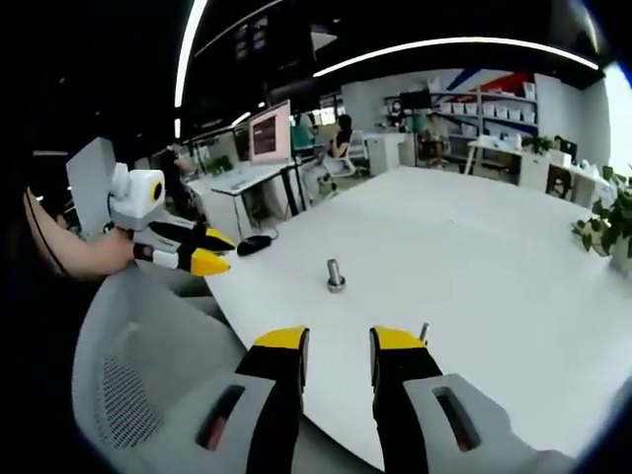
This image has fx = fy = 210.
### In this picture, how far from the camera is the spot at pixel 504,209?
54.3 cm

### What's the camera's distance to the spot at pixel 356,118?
550.8 cm

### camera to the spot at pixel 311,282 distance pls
42.9 cm

